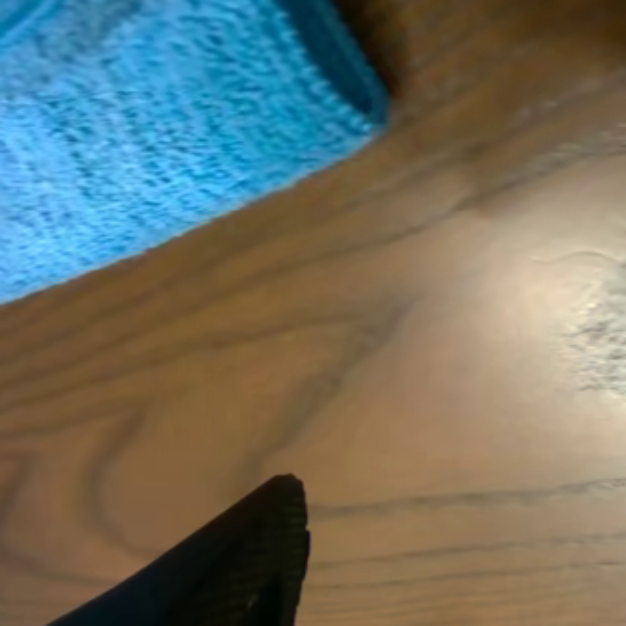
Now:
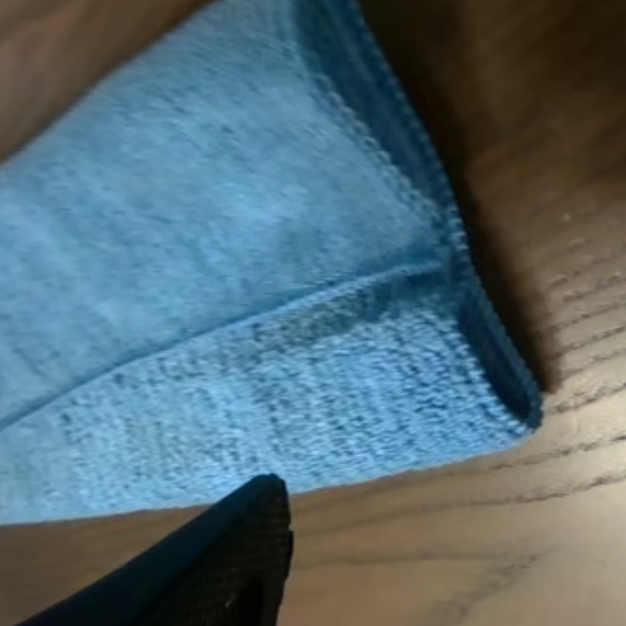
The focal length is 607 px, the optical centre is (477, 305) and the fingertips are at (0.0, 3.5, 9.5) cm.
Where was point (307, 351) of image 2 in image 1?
[98, 52]
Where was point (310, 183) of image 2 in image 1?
out of view
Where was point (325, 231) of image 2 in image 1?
out of view
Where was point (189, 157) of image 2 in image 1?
out of view
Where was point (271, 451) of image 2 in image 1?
[81, 198]
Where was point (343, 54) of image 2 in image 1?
out of view
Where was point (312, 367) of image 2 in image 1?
[106, 73]
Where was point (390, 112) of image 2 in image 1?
out of view
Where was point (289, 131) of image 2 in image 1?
out of view
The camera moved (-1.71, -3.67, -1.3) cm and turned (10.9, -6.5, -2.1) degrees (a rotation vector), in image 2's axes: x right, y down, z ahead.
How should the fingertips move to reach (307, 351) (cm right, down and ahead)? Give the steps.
In image 1: (98, 52)
Lens distortion: small
With the camera's turn undone = (98, 52) rotated by (-10.9, 6.5, 2.1) degrees = (212, 179)
Parallax in y = 179 - 351 = -172 px
Pixels from centre = 179 - 305 = -126 px
Depth = (focal length * move down - pixels from centre * move ahead) / parallax = (607 * (-3.67) - (-126) * (-1.3)) / (-172) = (-2227.69 - 163.8) / (-172) = -2391.49 / (-172) = 13.9 cm
Right of the camera = (x - centre x) * depth / focal length = (307 - 477) * 13.9 / 607 = -3.9 cm
Down from the camera = (y - centre y) * depth / focal length = (351 - 305) * 13.9 / 607 = 1.1 cm
Offset = (right, down, depth) - fingertips = (-3.9, 1.1, 13.9) - (0.0, 3.5, 9.5) = (-3.9, -2.4, 4.4) cm
Would closing now pinch that exact spot? no
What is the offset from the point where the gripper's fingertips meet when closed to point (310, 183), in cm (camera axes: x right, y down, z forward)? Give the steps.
In image 1: out of view, so can't triangulate
Depth: about 12.1 cm
Right of the camera = (x - centre x) * depth / focal length = (310 - 477) * 12.1 / 607 = -3.3 cm
Down from the camera = (y - centre y) * depth / focal length = (183 - 305) * 12.1 / 607 = -2.4 cm
Offset = (right, down, depth) - fingertips = (-3.3, -2.4, 12.1) - (0.0, 3.5, 9.5) = (-3.3, -5.9, 2.6) cm
Would closing now pinch that exact spot? no
